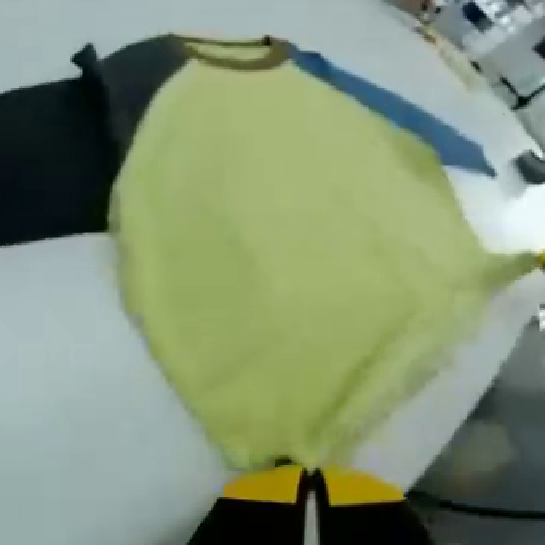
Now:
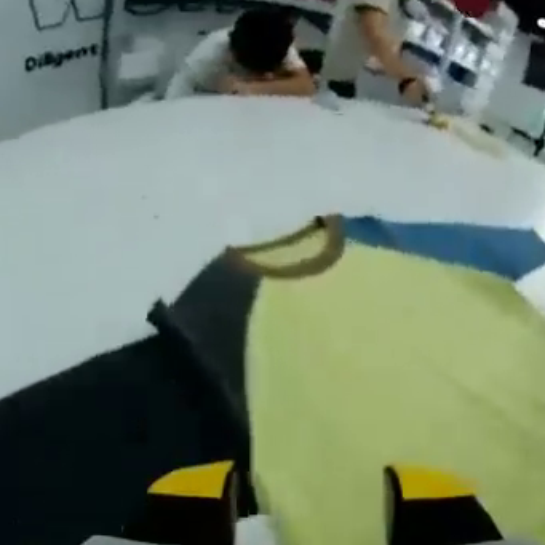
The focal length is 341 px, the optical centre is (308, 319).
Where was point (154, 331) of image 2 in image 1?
moved
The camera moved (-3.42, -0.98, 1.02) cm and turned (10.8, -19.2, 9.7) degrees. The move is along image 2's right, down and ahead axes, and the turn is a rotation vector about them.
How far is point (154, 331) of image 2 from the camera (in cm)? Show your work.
In image 1: it moved, so can't triangulate
Estimated depth ≈ 21.0 cm
